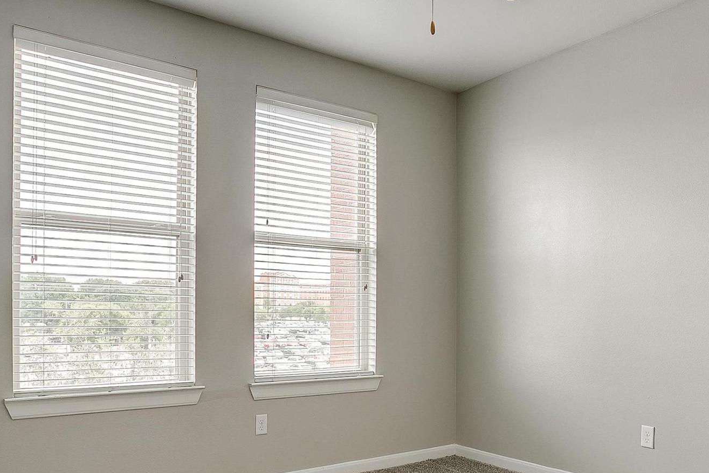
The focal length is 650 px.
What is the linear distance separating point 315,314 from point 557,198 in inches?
64.5

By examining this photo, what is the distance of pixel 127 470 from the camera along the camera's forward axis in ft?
10.6

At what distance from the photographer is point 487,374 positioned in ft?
14.1

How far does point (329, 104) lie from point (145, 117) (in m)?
1.14

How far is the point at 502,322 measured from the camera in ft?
13.8

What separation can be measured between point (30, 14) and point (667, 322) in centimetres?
341

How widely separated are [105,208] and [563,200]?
2526 mm

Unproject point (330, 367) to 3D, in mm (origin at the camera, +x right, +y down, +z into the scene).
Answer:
(-146, 826, 4026)

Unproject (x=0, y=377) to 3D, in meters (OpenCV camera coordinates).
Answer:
(-1.56, 0.64, 2.96)

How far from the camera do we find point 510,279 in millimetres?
4177

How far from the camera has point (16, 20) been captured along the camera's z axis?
3.20 meters

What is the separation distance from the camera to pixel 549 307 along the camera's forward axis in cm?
387

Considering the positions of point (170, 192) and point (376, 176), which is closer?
point (170, 192)

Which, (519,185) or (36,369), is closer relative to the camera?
(36,369)

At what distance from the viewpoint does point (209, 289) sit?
11.7ft

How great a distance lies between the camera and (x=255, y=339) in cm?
371

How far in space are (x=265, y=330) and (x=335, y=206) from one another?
36.0 inches

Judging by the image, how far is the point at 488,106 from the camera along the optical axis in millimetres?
4498

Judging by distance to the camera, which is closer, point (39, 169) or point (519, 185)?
point (39, 169)

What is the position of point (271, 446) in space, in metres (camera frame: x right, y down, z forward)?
(-0.48, 1.22, 3.69)

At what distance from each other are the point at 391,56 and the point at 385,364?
1.95 metres
